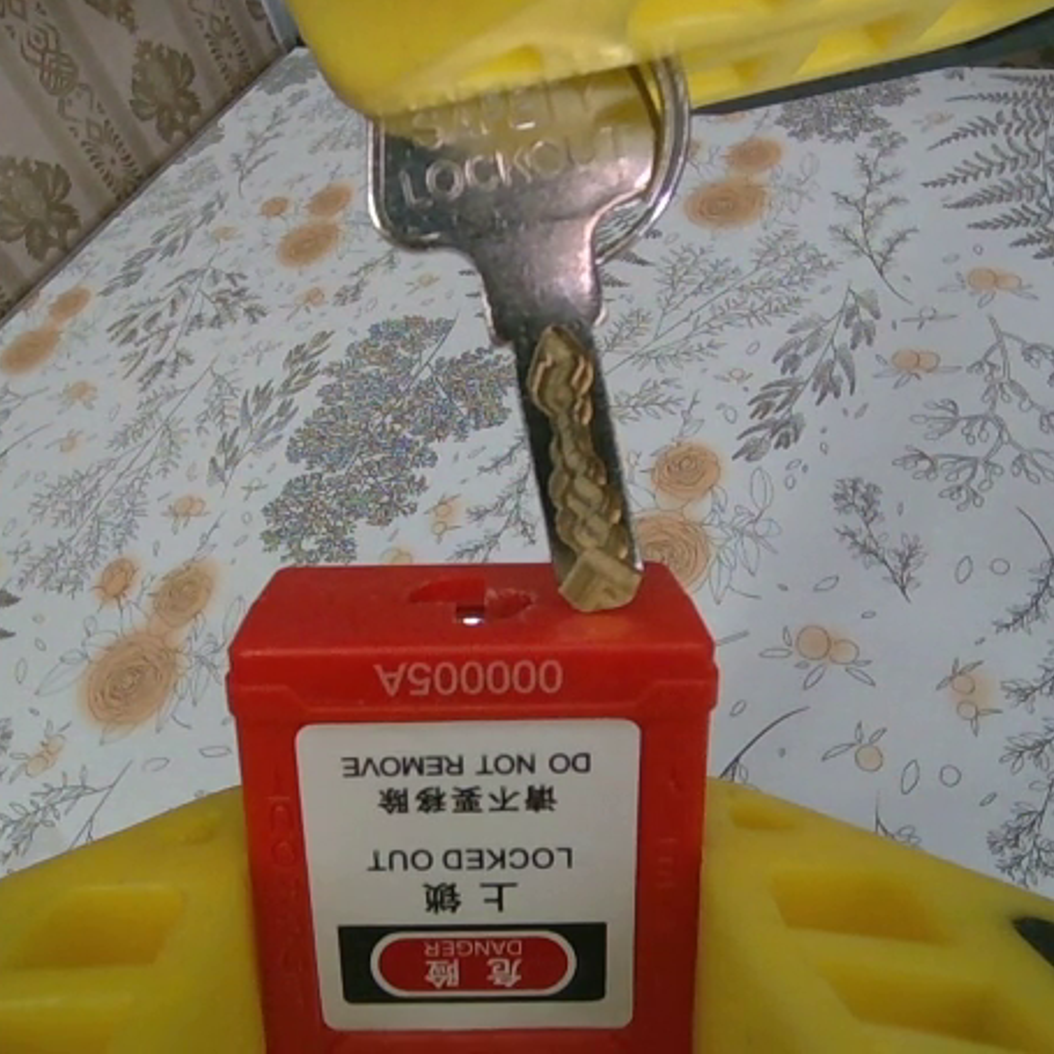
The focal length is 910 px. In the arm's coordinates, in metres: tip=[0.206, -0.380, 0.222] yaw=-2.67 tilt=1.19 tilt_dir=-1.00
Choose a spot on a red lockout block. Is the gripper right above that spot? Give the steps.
Red lockout block: at (473, 800)
Where the gripper would land: (472, 829)
Offset right in the image ~ 0.005 m
Offset up in the image ~ -0.006 m (measured in the arm's xy plane; from this camera angle, the point appears above the landing spot)
Image right, in the arm's axes = (cos(yaw), sin(yaw)) = (cos(-2.67), sin(-2.67)) = (-0.891, -0.454)
Image up, in the arm's axes = (-sin(yaw), cos(yaw)) = (0.454, -0.891)
Move = offset right * image right + offset up * image up = 0.005 * (-0.891, -0.454) + (-0.006) * (0.454, -0.891) = (-0.007, 0.003) m
Goal = tip + move = (0.206, -0.380) + (-0.007, 0.003) = (0.199, -0.377) m
Length of the move = sqrt((-0.007)**2 + 0.003**2) = 0.008 m
Lined up (within 0.02 m)? 0.008 < 0.02, so yes
